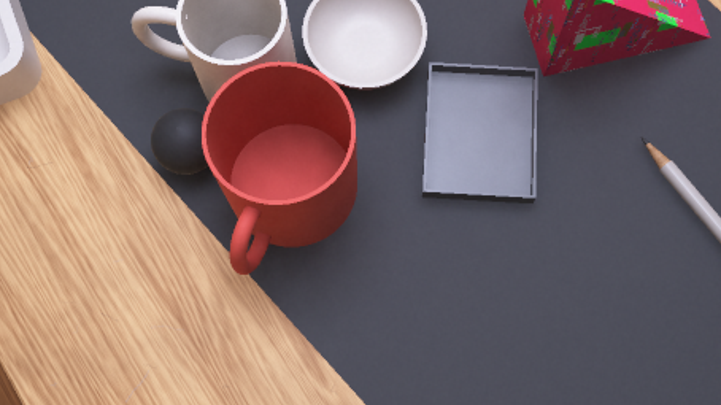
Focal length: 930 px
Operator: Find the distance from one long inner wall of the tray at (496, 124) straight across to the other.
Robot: 0.070 m
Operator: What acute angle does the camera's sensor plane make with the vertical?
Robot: 72°
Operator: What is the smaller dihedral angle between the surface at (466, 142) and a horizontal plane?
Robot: 0°
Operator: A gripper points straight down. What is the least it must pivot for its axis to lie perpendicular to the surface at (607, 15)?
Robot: 90°
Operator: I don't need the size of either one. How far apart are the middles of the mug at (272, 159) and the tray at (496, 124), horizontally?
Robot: 0.129 m
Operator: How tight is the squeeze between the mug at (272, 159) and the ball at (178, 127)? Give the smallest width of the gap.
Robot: 0.008 m
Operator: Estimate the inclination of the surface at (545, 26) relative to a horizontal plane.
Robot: 90°
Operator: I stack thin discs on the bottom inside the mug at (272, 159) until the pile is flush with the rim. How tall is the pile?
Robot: 0.084 m
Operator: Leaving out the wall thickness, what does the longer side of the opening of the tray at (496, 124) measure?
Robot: 0.089 m
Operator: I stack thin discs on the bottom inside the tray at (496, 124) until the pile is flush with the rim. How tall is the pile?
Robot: 0.010 m
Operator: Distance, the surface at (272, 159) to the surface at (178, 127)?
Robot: 0.065 m
